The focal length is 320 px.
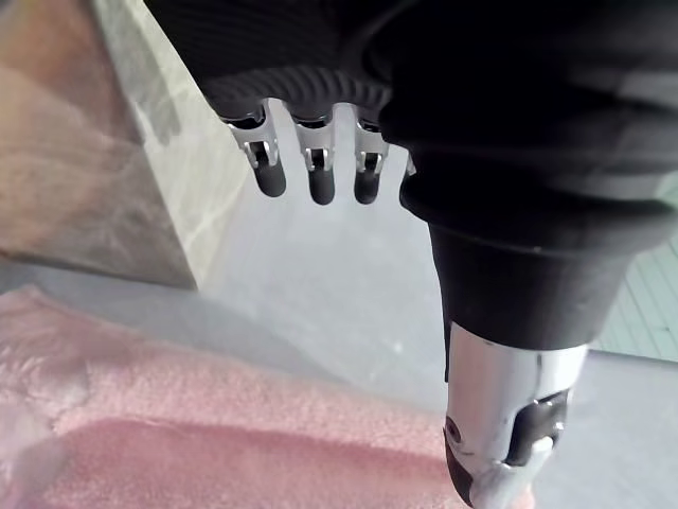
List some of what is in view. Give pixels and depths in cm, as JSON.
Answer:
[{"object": "towel", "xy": [213, 434], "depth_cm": 19.5}]

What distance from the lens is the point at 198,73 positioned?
0.078 metres

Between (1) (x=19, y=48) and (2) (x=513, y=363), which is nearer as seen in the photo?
(2) (x=513, y=363)

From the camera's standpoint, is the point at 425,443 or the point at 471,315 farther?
the point at 425,443

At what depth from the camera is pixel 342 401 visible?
9.02 inches

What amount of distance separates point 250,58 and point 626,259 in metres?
0.086

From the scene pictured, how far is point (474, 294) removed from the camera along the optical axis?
6.5cm

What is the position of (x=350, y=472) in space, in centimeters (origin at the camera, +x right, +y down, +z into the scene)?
(0.0, 13.3, 20.1)

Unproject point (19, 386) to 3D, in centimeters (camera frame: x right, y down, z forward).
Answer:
(-19.6, 7.4, 18.5)

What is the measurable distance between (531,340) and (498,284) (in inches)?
0.53

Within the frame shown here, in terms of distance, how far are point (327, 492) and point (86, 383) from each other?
0.163 metres

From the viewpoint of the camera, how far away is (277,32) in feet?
0.211

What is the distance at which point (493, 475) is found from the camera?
0.272 feet

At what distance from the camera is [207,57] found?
0.073m

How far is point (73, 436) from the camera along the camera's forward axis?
0.582 feet

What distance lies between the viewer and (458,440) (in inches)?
3.39

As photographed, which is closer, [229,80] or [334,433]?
[229,80]

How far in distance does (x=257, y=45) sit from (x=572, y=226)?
0.070m
